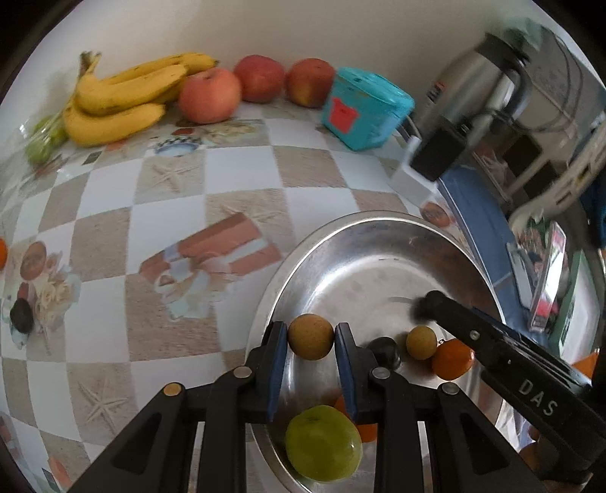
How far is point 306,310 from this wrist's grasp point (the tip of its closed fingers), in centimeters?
2.3

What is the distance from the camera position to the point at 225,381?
0.07 m

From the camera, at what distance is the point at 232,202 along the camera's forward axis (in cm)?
17.4

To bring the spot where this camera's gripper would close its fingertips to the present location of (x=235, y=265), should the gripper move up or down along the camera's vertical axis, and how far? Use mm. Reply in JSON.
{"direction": "up", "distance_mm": 36}

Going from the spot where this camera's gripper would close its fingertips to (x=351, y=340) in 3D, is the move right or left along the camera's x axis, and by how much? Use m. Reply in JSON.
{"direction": "right", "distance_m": 0.021}

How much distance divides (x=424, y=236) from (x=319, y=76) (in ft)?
0.80

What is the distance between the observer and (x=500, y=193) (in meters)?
0.37

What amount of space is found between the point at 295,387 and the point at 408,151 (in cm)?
27.2

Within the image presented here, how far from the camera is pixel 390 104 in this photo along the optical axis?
7.30 inches

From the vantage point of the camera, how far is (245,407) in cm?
6.7

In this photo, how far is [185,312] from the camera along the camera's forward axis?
5.27 inches

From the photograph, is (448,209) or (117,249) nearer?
(117,249)

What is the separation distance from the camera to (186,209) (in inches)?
6.38

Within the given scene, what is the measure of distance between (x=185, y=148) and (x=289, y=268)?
17.0cm

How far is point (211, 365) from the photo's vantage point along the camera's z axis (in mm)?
126

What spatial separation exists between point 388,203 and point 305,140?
11.5 centimetres

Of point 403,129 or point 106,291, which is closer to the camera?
point 106,291

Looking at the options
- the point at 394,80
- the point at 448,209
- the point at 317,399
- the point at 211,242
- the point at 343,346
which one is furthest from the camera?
the point at 394,80

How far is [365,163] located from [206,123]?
0.19 m

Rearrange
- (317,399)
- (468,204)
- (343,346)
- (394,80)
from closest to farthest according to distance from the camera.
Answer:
(343,346), (317,399), (468,204), (394,80)

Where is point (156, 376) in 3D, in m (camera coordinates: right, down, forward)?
(-0.095, 0.069, 0.112)

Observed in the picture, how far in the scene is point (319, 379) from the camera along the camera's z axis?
135mm

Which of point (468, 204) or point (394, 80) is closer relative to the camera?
point (468, 204)

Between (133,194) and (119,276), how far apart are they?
76 mm

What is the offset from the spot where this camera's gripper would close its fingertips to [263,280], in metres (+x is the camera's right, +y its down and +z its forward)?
(-0.029, -0.026, 0.026)

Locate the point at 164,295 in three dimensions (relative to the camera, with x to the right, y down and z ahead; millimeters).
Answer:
(-95, 19, 134)

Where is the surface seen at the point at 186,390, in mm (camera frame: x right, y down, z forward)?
(-45, 47, 71)
